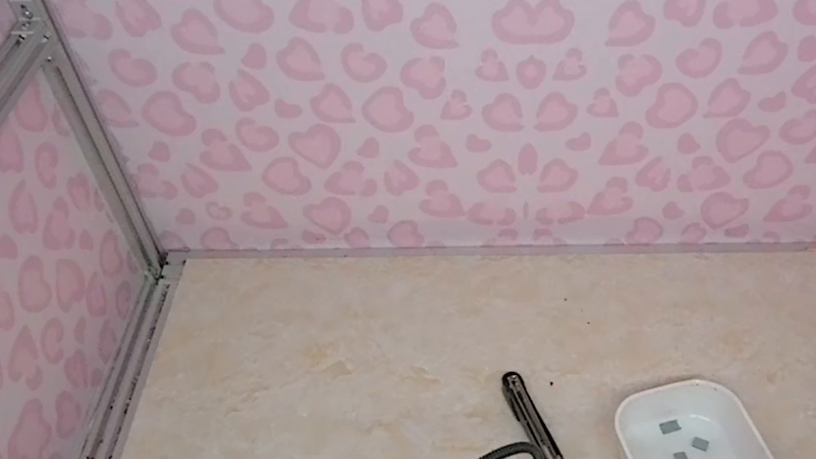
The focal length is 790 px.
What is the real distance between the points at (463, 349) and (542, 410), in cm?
15.3
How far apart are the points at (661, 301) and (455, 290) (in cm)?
30.9
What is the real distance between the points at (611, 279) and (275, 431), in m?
0.537
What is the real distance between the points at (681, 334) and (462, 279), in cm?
33.4
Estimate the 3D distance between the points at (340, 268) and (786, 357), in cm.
67.3
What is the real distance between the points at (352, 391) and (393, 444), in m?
0.109
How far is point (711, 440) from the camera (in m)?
1.009
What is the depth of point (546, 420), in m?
1.033
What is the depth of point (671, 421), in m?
1.025
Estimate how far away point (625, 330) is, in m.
1.136
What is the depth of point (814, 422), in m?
1.032
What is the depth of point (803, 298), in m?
1.185
